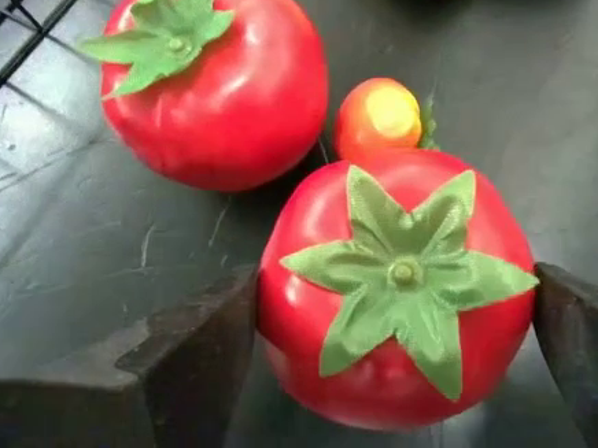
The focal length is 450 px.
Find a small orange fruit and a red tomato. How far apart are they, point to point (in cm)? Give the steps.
Small orange fruit: at (375, 115), depth ≈ 12.8 cm
Red tomato: at (390, 288), depth ≈ 9.0 cm
Difference in the image plane ≈ 4.3 cm
Depth difference = 12.8 − 9.0 = 3.8 cm
Distance = √(difference in the image plane² + depth difference²) = √(4.3² + 3.8²) = 5.7 cm
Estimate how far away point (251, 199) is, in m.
0.156
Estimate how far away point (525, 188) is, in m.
0.147
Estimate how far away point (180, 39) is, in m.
0.106
